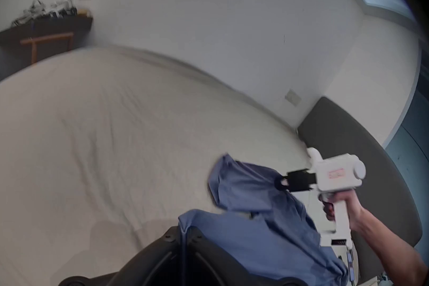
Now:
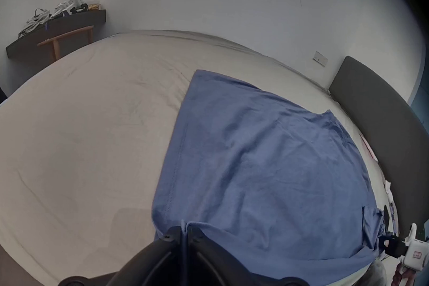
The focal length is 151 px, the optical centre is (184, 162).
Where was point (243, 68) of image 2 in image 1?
[192, 106]
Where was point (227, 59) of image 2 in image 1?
[180, 94]
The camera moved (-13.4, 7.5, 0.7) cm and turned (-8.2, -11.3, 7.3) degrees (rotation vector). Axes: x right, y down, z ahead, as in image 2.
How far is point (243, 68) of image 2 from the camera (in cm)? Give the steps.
In image 1: (192, 106)
Lens distortion: too large to triangulate
Depth ≈ 50.8 cm
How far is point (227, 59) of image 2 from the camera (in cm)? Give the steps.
In image 1: (180, 94)
Lens distortion: too large to triangulate
Depth ≈ 54.9 cm
